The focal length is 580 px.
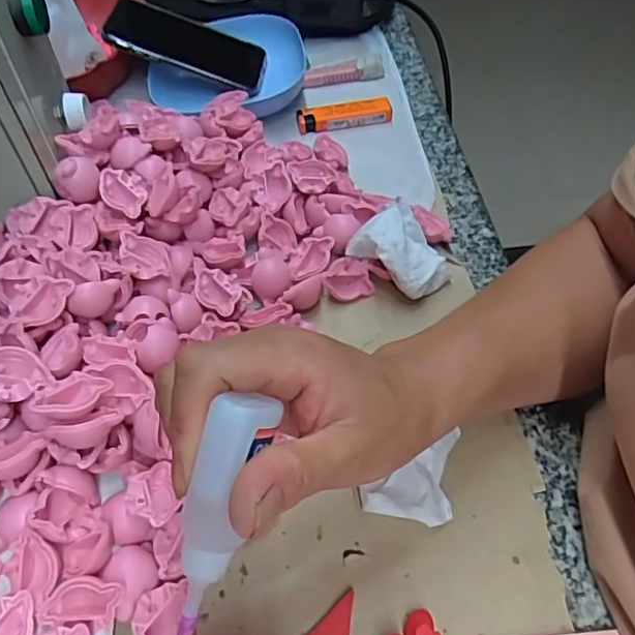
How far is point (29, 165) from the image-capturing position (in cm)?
36.5

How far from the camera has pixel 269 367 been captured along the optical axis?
0.644 feet

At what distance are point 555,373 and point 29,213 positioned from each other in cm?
32.8

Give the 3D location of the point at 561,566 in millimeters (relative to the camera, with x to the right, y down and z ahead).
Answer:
(123, 126, 295)

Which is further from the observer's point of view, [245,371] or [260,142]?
[260,142]

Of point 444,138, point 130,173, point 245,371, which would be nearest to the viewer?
point 245,371

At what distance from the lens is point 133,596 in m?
0.271

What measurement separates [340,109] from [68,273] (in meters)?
0.283

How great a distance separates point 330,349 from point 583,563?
0.190m

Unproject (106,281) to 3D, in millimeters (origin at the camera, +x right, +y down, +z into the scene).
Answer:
(-124, -21, 338)

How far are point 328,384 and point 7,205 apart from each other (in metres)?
0.295

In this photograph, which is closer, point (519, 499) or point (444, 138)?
point (519, 499)

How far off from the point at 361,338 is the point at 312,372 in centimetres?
17.4

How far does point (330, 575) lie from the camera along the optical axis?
28.9 centimetres

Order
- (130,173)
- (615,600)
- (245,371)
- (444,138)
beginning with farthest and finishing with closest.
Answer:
(444,138), (130,173), (615,600), (245,371)

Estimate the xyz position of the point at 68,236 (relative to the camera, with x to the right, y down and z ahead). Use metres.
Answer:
(-0.155, -0.051, 0.361)

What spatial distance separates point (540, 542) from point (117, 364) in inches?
9.38

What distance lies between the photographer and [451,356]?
27.2 centimetres

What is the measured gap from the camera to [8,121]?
1.125 ft

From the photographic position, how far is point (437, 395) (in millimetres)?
254

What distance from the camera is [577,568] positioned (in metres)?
0.294

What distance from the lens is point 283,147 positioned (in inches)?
18.50

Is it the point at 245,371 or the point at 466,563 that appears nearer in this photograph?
the point at 245,371
